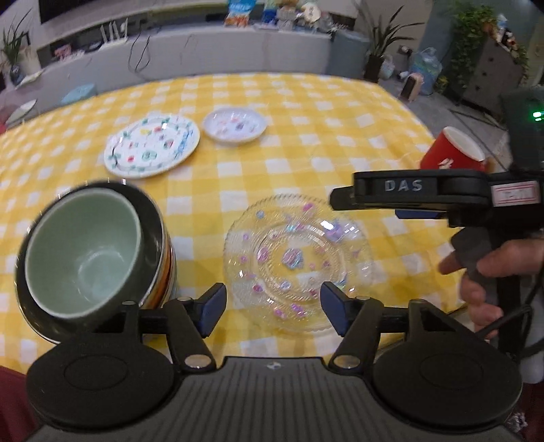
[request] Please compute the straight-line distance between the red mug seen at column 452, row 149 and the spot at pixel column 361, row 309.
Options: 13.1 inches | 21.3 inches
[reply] 13.1 inches
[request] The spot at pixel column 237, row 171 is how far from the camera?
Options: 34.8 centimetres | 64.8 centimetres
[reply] 34.8 centimetres
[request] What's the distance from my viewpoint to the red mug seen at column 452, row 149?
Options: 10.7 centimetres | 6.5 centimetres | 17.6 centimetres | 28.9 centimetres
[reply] 28.9 centimetres
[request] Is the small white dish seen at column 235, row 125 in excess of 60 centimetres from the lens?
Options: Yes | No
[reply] No
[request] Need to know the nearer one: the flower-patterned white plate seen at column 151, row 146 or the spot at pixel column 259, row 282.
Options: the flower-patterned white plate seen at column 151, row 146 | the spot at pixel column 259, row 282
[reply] the spot at pixel column 259, row 282
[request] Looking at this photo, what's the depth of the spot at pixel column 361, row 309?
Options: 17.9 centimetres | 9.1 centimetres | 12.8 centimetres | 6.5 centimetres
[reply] 9.1 centimetres
